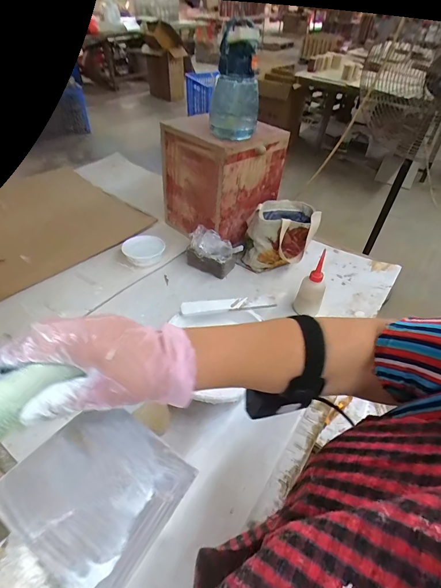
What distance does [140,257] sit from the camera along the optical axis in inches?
33.51

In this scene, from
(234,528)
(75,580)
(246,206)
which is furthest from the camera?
(246,206)

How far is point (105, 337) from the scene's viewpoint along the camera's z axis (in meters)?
0.232

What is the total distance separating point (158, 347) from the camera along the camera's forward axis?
0.825ft

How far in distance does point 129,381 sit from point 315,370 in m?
0.164

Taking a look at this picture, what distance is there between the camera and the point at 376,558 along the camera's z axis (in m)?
0.148

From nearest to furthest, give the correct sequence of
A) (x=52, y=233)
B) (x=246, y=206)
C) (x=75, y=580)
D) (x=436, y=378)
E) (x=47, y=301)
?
(x=75, y=580) → (x=436, y=378) → (x=47, y=301) → (x=246, y=206) → (x=52, y=233)

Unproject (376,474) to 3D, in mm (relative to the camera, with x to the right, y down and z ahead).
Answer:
(96, 112, 197)

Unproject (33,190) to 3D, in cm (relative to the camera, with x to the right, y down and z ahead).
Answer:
(-68.6, -38.1, 117.5)

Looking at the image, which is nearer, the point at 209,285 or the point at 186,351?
the point at 186,351

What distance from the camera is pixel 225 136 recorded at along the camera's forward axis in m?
0.781

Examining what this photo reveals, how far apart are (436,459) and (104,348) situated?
0.215 meters

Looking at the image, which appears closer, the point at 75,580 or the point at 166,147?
the point at 75,580

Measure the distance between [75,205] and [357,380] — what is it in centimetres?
108.6

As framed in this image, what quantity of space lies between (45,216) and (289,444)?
99.3cm

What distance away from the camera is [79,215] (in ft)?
3.463

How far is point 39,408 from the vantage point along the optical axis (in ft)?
0.714

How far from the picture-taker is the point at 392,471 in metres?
0.193

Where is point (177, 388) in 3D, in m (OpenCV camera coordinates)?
(-0.034, 0.074, 0.250)

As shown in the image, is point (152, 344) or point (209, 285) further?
point (209, 285)

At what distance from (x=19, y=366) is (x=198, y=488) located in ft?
1.320

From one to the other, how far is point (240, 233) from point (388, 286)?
1.420 feet

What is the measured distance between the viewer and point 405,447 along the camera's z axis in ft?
0.649
